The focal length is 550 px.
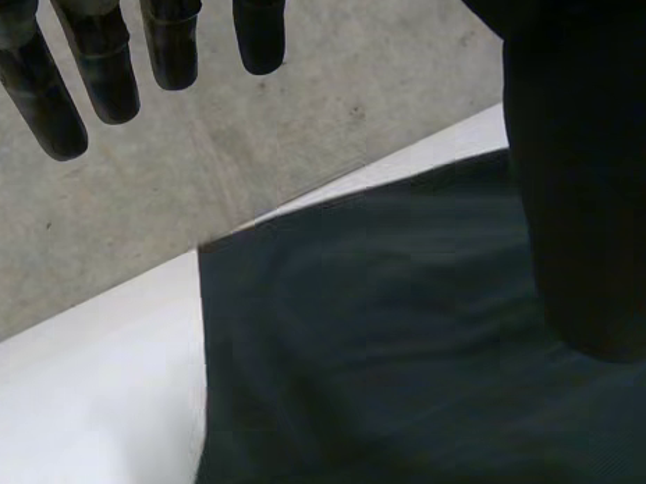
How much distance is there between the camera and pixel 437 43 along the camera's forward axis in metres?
0.809

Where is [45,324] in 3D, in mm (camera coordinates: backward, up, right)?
(-605, -96, -323)

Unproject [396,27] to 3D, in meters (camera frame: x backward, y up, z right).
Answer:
(-0.777, 0.293, 0.098)

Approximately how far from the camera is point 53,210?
61.5 cm

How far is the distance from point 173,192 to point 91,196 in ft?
0.321

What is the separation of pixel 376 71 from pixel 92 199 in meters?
0.415

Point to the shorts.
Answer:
(389, 429)

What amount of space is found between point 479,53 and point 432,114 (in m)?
0.119

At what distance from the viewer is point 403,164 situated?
0.752 meters

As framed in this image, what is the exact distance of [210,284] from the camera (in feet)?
1.860

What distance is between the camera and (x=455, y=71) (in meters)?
0.830

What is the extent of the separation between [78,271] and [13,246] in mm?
77

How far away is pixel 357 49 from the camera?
756 mm

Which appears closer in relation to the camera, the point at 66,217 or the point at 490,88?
the point at 66,217

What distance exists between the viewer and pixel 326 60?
2.422 ft

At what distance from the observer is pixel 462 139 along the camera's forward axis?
0.777 metres
